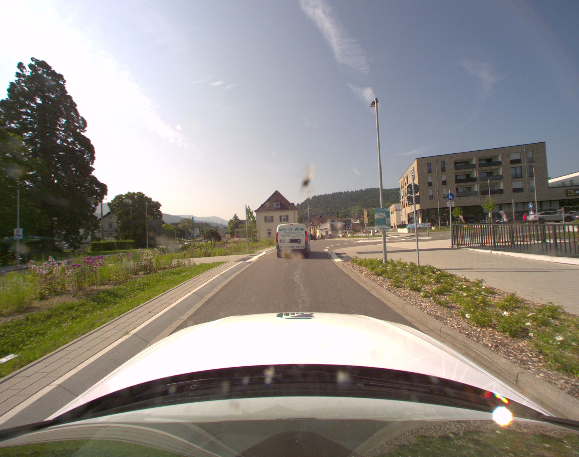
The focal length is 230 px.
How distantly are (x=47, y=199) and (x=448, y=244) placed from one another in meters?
46.9

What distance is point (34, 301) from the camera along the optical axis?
15.5 ft

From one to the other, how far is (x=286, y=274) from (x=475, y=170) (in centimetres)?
6182

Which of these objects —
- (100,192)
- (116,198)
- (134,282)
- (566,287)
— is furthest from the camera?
(116,198)

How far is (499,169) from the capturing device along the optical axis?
163ft

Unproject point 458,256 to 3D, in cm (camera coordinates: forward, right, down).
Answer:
(975, 733, 120)

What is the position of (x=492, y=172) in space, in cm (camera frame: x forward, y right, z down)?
(5260, 4767, -1300)

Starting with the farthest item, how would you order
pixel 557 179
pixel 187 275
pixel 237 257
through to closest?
pixel 557 179
pixel 237 257
pixel 187 275

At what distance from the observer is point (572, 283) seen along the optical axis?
5375 mm

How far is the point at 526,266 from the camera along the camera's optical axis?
7.25m

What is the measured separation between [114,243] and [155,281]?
46.2m

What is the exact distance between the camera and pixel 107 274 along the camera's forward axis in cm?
709

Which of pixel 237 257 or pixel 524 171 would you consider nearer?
pixel 237 257

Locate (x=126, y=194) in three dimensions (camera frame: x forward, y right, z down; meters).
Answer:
(77.51, -55.18, -11.48)

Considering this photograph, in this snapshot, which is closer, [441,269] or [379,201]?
[441,269]

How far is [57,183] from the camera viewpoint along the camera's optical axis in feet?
107

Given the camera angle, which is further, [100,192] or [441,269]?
[100,192]

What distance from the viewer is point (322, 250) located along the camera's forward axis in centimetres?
1623

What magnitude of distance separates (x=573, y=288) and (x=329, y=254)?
9.33 m

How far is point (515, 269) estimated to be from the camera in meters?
6.92

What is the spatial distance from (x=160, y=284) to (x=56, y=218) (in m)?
40.2

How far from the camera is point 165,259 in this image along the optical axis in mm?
9854

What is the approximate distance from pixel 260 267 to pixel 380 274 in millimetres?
4592
